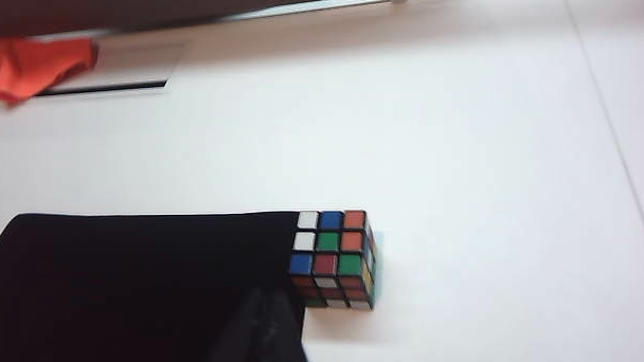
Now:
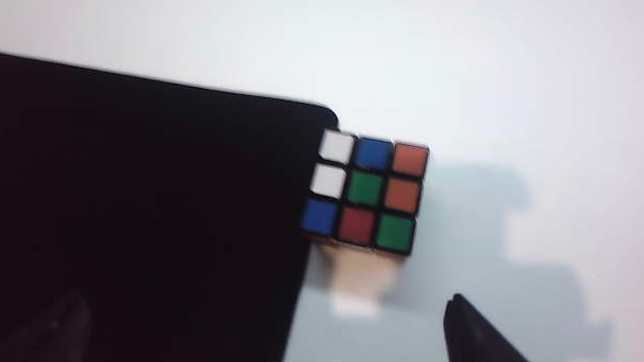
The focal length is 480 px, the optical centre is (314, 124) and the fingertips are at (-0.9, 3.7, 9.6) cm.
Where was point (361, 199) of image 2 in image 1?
[326, 248]
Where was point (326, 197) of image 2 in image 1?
[304, 251]
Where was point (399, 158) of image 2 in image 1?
[347, 219]
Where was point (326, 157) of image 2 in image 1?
[302, 227]
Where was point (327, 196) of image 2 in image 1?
[304, 250]
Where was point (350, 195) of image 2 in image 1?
[319, 246]
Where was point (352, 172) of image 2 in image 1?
[318, 233]
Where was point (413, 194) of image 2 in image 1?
[359, 239]
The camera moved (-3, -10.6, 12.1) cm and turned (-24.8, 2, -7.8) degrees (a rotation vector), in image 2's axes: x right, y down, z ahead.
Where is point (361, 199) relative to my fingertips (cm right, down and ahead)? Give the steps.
Same point in image 1: (326, 248)
Lens distortion: small
Corrected for the turn = (326, 248) rotated by (24.8, -2, 7.8) degrees = (306, 37)
Disparity in y = 37 − 199 = -162 px
Pixels from centre = 37 − 124 = -87 px
Depth = (focal length × move down − pixels from centre × move ahead) ÷ disparity = (480 × (-10.6) − (-87) × 12.1) ÷ (-162) = (-5088 − (-1052.7)) ÷ (-162) = -4035.3 ÷ (-162) = 24.9 cm
Right of the camera = (x − centre x) × depth ÷ focal length = (361 − 314) × 24.9 ÷ 480 = 2.4 cm
Down from the camera = (y − centre y) × depth ÷ focal length = (199 − 124) × 24.9 ÷ 480 = 3.9 cm
Offset = (right, down, depth) − fingertips = (2.4, 3.9, 24.9) − (-0.9, 3.7, 9.6) = (3.3, 0.2, 15.3) cm
Between the fingers? no
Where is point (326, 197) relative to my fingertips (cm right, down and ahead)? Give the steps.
Same point in image 1: (304, 251)
Lens distortion: small
Corrected for the turn = (304, 251) rotated by (24.8, -2, 7.8) degrees = (285, 37)
Disparity in y = 37 − 197 = -160 px
Pixels from centre = 37 − 124 = -87 px
Depth = (focal length × move down − pixels from centre × move ahead) ÷ disparity = (480 × (-10.6) − (-87) × 12.1) ÷ (-160) = (-5088 − (-1052.7)) ÷ (-160) = -4035.3 ÷ (-160) = 25.2 cm
Right of the camera = (x − centre x) × depth ÷ focal length = (326 − 314) × 25.2 ÷ 480 = 0.6 cm
Down from the camera = (y − centre y) × depth ÷ focal length = (197 − 124) × 25.2 ÷ 480 = 3.8 cm
Offset = (right, down, depth) − fingertips = (0.6, 3.8, 25.2) − (-0.9, 3.7, 9.6) = (1.5, 0.1, 15.6) cm
Between the fingers? no
